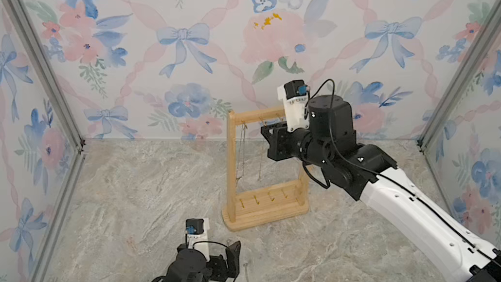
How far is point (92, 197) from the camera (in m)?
1.09
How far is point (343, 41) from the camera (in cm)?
99.4
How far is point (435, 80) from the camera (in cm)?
108.7
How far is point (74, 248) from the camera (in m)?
0.98
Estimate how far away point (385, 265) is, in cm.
95.4
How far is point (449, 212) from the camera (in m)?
1.12
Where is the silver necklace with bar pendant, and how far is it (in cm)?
(244, 186), 111.4 cm
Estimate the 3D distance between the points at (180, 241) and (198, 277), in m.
0.34
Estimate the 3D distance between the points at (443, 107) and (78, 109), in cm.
115.7
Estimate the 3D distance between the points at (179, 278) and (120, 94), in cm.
70.0
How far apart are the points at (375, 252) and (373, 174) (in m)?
0.51
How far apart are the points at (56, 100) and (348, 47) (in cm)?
86.8
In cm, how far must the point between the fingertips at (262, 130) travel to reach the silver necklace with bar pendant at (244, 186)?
35.7
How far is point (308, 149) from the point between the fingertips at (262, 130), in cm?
16.0
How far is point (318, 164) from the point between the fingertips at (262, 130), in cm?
18.3
